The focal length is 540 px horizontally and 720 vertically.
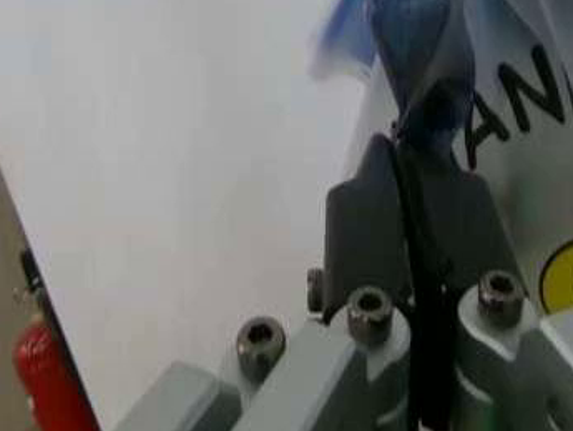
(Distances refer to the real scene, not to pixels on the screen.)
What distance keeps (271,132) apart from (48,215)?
1.472ft

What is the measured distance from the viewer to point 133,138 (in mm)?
570

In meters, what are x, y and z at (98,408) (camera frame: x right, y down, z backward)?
(-0.278, 0.215, -0.855)

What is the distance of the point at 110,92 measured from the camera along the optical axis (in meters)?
0.571

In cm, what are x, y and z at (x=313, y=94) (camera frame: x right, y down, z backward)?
(2.0, -6.7, -39.7)

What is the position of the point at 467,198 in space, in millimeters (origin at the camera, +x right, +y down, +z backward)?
(39, -3, -114)

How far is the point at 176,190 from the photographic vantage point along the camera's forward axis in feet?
1.798

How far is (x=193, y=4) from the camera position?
0.450m

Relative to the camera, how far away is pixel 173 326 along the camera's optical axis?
25.01 inches

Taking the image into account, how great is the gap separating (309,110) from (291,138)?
0.096 ft

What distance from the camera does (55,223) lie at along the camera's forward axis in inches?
29.78

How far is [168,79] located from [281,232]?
15.1 centimetres

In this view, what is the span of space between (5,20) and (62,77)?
4.47 inches

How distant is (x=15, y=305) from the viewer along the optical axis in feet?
6.715

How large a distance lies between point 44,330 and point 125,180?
1.259 feet

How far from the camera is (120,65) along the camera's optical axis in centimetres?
54.4

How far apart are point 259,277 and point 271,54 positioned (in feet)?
0.537

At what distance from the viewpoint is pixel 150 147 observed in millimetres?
555
